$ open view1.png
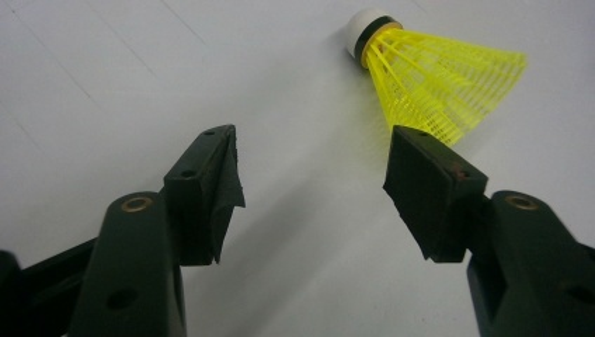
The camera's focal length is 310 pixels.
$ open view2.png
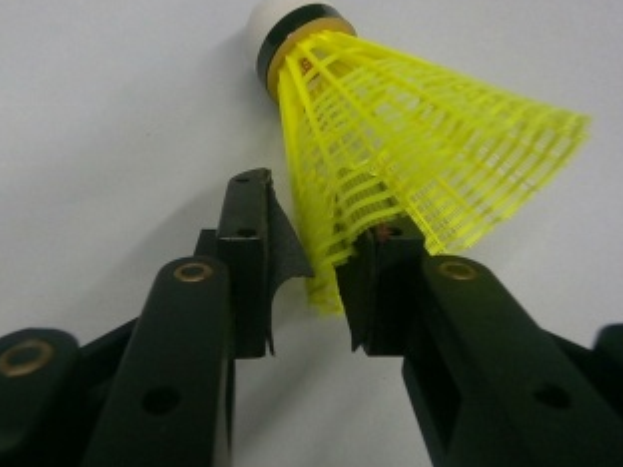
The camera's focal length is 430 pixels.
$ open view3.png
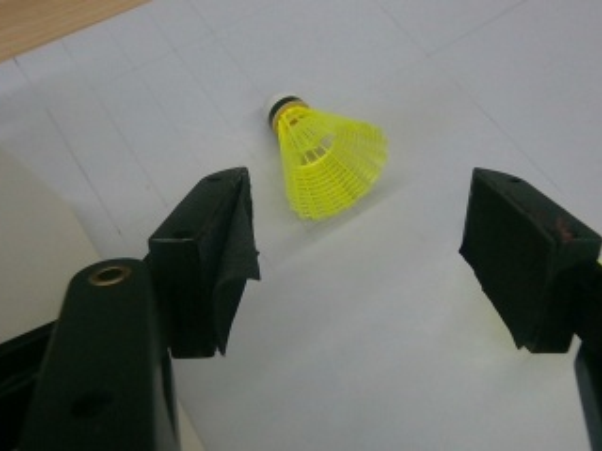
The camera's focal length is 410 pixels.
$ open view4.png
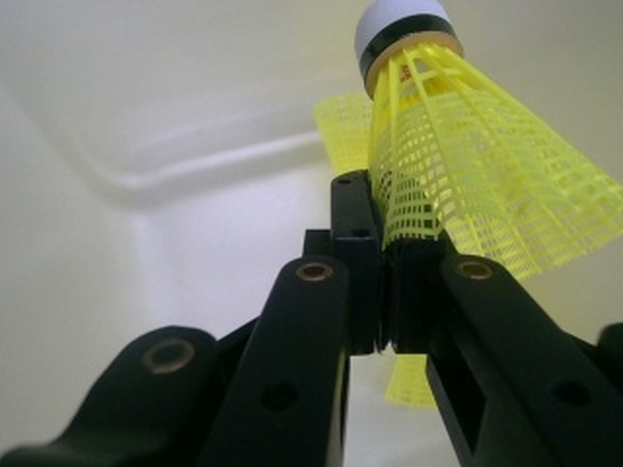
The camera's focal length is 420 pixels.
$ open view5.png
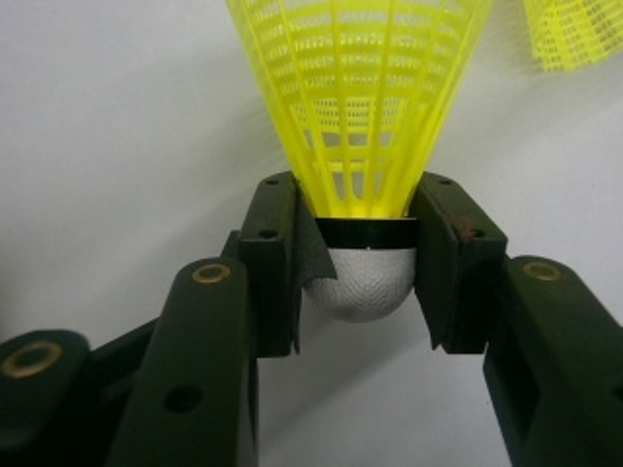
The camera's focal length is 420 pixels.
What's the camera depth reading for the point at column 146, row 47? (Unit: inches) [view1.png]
6.2 inches.
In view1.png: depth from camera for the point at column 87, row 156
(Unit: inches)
5.4 inches.
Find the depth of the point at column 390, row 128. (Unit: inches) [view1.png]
6.1 inches.
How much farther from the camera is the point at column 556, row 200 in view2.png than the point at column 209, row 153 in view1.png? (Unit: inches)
2.0 inches.
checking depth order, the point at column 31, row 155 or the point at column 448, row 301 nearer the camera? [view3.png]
The point at column 448, row 301.
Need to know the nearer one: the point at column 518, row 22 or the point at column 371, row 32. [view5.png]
The point at column 371, row 32.
